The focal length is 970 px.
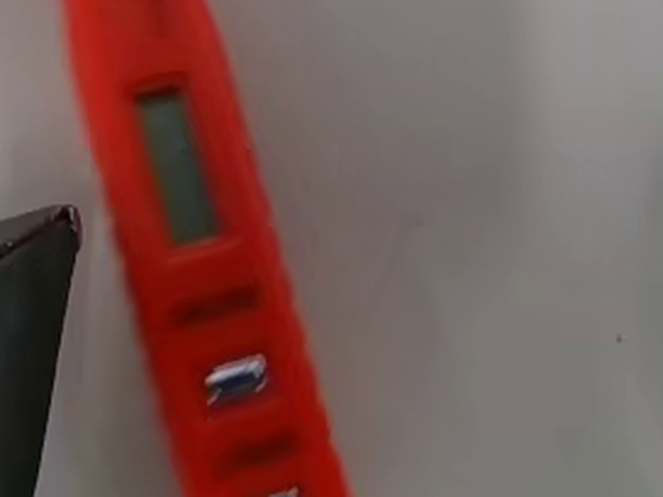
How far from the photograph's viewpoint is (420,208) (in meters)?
0.12

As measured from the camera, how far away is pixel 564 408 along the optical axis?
0.12 m

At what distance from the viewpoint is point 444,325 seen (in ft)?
0.40

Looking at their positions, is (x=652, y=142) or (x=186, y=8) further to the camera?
(x=652, y=142)

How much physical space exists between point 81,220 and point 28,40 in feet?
0.07

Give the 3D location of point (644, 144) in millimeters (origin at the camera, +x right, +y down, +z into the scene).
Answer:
(41, -14, 127)

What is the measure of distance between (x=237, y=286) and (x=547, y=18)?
0.184 ft

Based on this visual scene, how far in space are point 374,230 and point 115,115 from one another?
0.04 metres

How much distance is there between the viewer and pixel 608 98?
12.7 cm

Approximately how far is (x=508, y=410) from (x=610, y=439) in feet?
0.04

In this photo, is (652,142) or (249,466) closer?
(249,466)

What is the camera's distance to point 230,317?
0.349ft

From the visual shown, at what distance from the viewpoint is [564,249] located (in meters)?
0.12

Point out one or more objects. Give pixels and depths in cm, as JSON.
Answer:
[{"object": "slim orange tester screwdriver", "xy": [164, 137], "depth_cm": 10.6}]

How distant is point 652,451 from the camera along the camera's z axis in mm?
122

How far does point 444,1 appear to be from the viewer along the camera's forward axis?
12.5 centimetres

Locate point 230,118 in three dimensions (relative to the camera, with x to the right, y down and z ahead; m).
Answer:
(-0.011, -0.015, 0.107)
